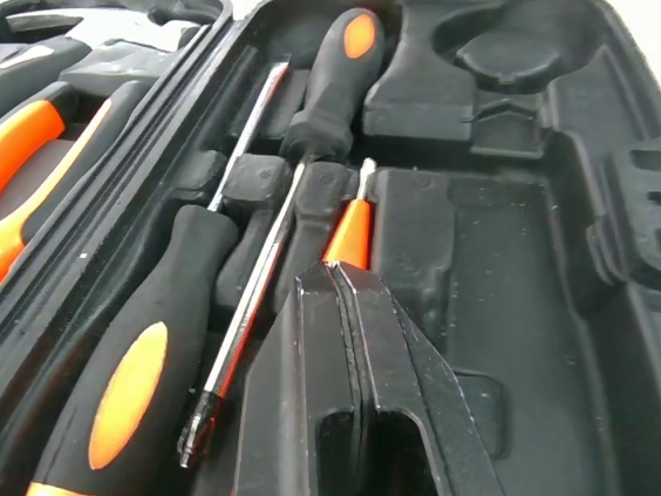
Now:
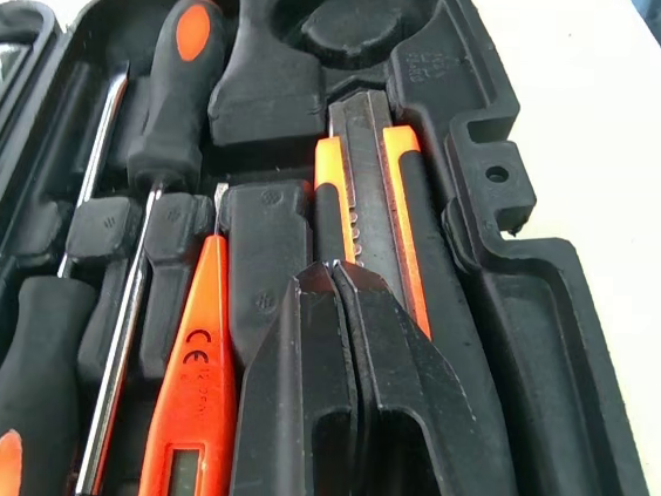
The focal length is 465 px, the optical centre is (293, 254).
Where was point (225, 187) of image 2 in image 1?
[371, 167]
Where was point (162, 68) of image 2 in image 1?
[327, 60]
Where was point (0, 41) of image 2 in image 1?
[180, 19]
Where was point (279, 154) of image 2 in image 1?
[423, 153]
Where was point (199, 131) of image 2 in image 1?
[352, 119]
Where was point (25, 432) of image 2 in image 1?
[170, 327]
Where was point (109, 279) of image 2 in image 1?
[255, 223]
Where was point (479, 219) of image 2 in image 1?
[637, 235]
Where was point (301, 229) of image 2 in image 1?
[450, 212]
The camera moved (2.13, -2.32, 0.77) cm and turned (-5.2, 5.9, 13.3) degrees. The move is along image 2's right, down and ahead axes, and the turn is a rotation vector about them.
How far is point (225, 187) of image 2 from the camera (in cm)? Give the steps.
In image 1: (371, 167)
Lens distortion: small
Without the rotation = (371, 167) rotated by (5.2, -5.9, -13.3) degrees = (297, 113)
Disparity in y = 113 − 187 = -74 px
Pixels from centre = 113 − 254 = -141 px
Depth = (focal length × move down − pixels from centre × move ahead) / disparity = (465 × (-2.32) − (-141) × 0.77) / (-74) = (-1078.8 − (-108.57)) / (-74) = -970.23 / (-74) = 13.1 cm
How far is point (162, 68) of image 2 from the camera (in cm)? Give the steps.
In image 1: (327, 60)
Lens distortion: small
Without the rotation = (327, 60) rotated by (5.2, -5.9, -13.3) degrees = (227, 11)
Disparity in x = 227 − 162 = 65 px
Pixels from centre = 227 − 293 = -66 px
Depth = (focal length × move right − pixels from centre × move ahead) / disparity = (465 × 2.13 − (-66) × 0.77) / 65 = (990.45 − (-50.82)) / 65 = 1041.27 / 65 = 16.0 cm
